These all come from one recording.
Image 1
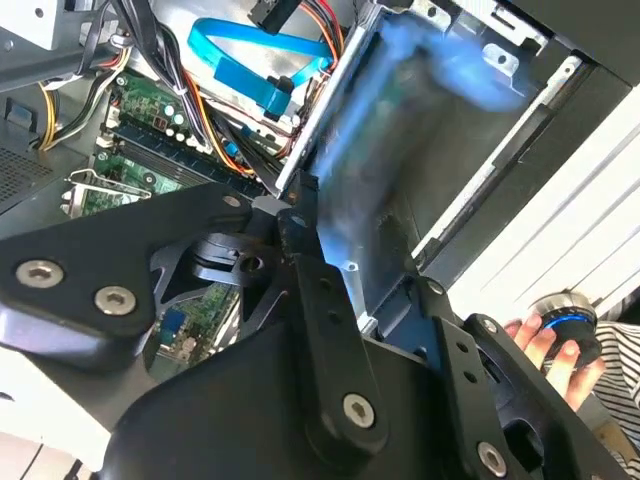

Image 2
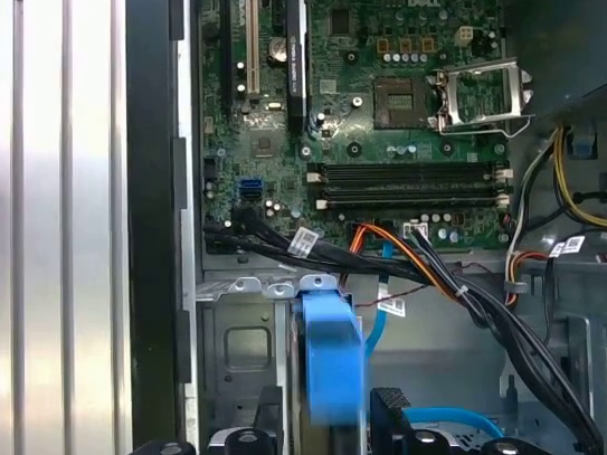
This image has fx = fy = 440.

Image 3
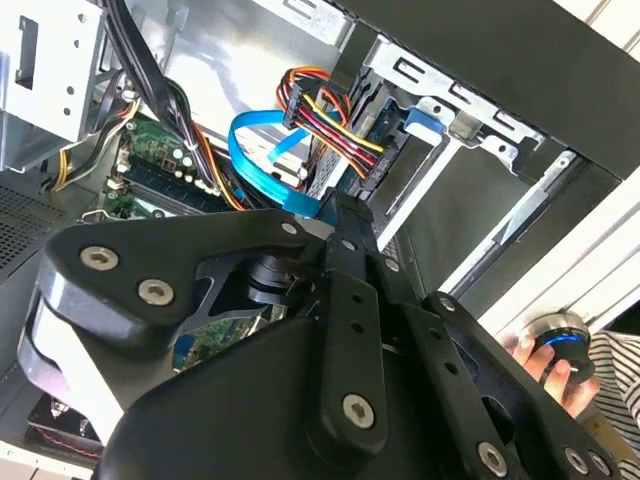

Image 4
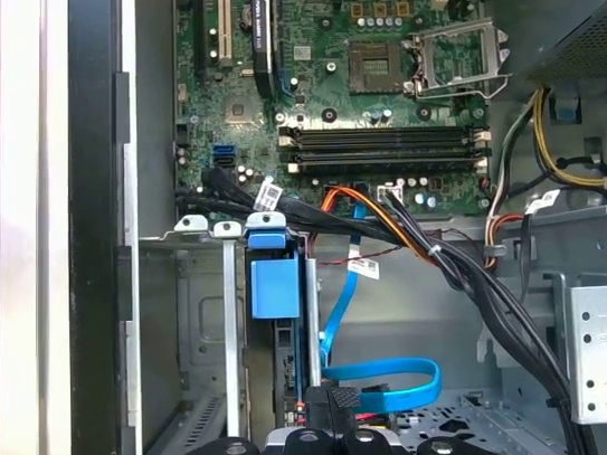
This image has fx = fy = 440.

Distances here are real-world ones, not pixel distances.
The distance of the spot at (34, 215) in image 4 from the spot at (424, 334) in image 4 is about 33 centimeters.
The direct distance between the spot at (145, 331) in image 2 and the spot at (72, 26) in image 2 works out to 31 centimeters.
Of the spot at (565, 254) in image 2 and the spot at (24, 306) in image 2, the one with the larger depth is the spot at (24, 306) in image 2.
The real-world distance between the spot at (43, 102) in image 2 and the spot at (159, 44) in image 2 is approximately 23 centimeters.
